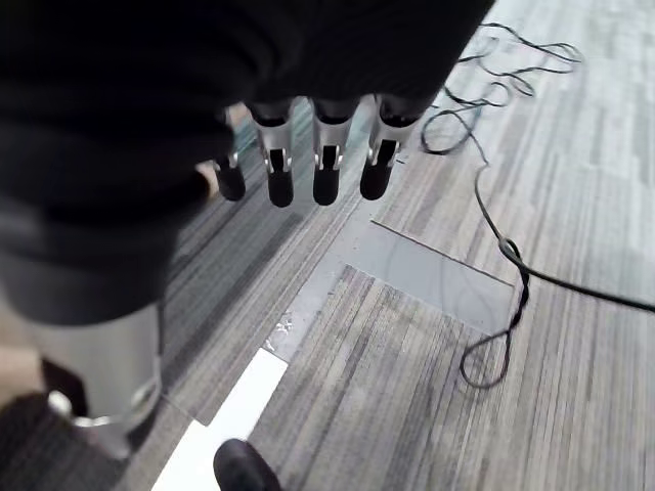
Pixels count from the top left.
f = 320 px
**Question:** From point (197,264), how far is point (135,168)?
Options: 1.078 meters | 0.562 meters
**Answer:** 0.562 meters

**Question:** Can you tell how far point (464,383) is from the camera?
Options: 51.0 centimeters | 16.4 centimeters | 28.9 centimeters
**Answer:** 51.0 centimeters

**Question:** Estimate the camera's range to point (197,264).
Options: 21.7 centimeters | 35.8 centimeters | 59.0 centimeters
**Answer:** 59.0 centimeters

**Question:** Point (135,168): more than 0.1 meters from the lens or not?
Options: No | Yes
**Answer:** No

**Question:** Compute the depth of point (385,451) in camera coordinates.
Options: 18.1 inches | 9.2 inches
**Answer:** 18.1 inches

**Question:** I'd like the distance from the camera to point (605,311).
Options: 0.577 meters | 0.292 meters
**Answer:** 0.577 meters

